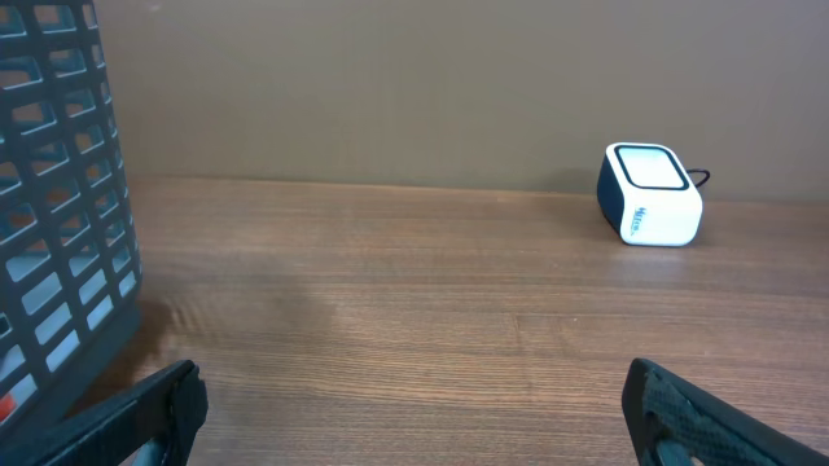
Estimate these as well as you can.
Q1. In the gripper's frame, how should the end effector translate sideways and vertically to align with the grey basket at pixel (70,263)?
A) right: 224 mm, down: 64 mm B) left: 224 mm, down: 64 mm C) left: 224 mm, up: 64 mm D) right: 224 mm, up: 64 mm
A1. B

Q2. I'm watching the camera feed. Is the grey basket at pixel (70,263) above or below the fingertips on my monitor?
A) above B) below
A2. A

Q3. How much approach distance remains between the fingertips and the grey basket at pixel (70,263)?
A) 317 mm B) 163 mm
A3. B

